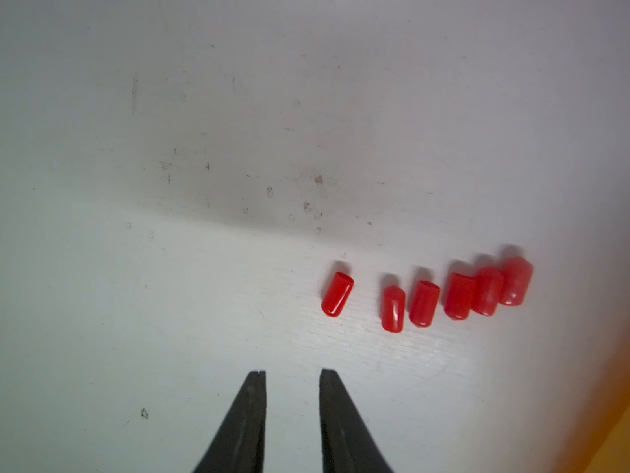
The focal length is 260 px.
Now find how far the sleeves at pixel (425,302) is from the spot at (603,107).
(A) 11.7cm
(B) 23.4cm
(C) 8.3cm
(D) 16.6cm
(A) 11.7cm
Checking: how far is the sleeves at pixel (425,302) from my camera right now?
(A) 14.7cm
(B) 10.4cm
(A) 14.7cm
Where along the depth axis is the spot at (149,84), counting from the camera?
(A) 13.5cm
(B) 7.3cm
(A) 13.5cm
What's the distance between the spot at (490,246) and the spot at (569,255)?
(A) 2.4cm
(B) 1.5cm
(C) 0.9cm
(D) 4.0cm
(D) 4.0cm
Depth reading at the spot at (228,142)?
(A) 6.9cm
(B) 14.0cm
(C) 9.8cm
(B) 14.0cm
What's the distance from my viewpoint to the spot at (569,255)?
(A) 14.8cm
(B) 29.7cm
(A) 14.8cm
